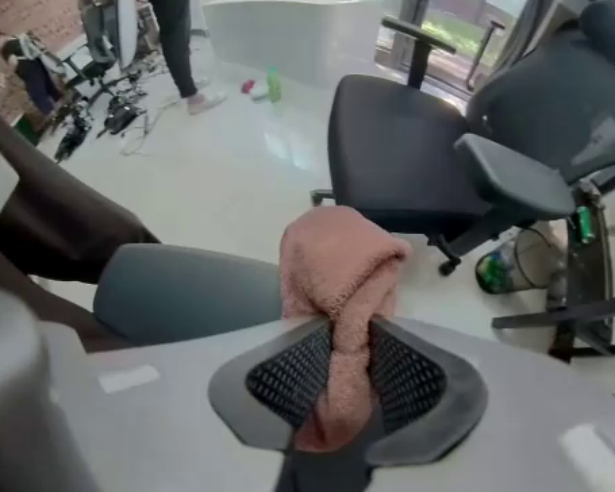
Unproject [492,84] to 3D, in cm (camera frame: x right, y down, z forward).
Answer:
(55.9, -49.8, 33.9)

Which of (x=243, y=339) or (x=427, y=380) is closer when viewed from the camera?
(x=427, y=380)

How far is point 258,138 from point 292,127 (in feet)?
0.66

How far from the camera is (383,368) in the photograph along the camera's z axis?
0.09 m

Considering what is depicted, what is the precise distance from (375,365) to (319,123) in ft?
4.05

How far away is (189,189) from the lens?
0.96 meters

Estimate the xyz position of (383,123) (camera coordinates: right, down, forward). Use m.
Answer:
(0.168, -0.285, 0.396)

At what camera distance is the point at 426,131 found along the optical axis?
0.39 metres

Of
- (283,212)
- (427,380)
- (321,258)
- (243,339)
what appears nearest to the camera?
(427,380)

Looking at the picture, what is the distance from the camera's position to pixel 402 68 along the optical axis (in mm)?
1247

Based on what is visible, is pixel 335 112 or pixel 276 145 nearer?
pixel 335 112

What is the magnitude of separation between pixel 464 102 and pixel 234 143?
177.9cm

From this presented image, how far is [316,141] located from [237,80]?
98.3 centimetres

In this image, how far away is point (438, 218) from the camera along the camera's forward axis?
0.31 meters

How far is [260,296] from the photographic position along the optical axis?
144 mm

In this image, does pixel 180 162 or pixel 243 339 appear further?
pixel 180 162

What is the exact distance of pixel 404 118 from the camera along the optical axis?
40.6cm

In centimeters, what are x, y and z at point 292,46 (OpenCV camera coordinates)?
(-17.4, -129.2, 98.6)

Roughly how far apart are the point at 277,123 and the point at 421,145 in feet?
3.17

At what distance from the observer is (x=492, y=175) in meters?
0.12

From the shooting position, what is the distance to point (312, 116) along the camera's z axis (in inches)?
42.58

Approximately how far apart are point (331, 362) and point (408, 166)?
0.37 meters

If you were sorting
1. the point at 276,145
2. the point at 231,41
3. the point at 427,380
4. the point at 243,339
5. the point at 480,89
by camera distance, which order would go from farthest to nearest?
the point at 231,41, the point at 276,145, the point at 480,89, the point at 243,339, the point at 427,380
